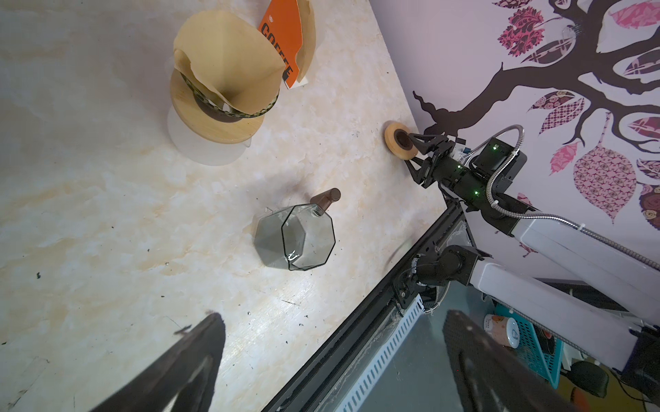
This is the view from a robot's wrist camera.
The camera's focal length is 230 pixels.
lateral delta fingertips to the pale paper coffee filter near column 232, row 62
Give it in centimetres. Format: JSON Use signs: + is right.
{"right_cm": -10.8}
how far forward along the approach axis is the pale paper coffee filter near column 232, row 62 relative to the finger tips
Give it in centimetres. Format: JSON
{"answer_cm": 23.0}
